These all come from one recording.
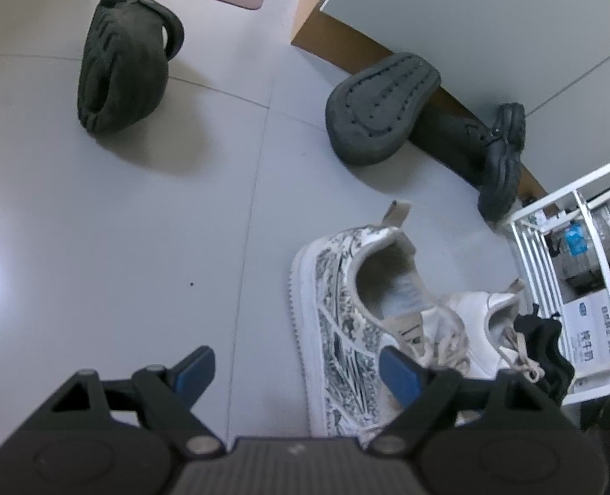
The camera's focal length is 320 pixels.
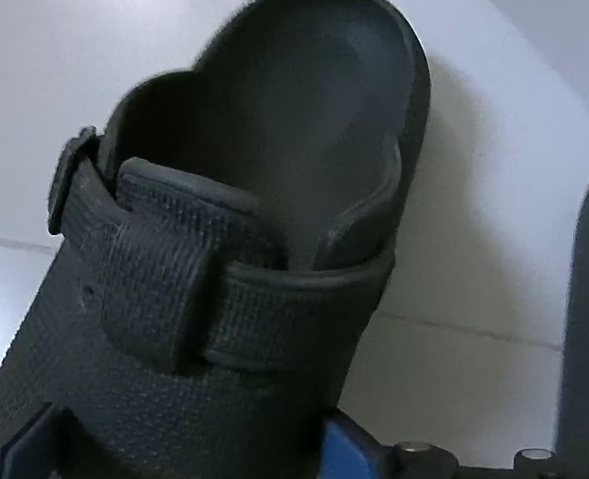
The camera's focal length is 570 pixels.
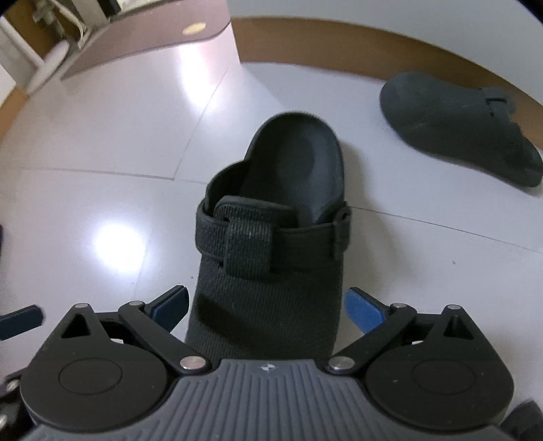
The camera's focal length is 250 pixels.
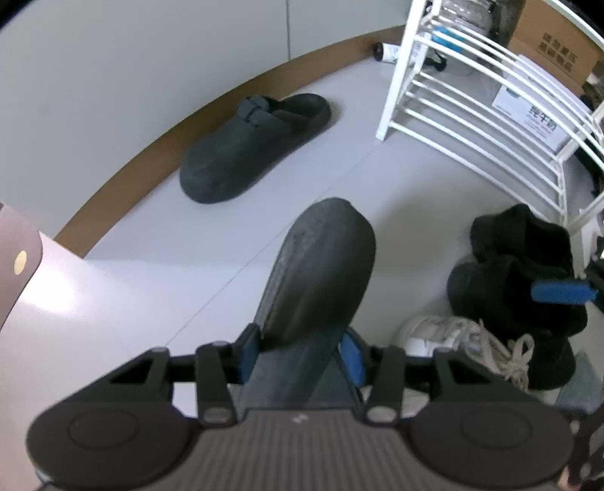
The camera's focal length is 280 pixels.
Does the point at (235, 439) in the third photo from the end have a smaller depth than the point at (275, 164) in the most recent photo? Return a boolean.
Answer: true
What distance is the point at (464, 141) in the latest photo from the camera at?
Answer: approx. 421 millimeters
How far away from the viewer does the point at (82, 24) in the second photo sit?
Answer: approx. 319 millimeters
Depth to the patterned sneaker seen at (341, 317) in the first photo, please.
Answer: approx. 215 millimeters
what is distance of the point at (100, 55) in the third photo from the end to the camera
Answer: approx. 310 millimeters
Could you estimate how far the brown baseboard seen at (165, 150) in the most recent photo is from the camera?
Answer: approx. 374 millimeters
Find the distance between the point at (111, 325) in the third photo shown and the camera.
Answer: approx. 71 millimeters
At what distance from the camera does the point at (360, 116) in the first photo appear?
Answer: approx. 373 millimeters
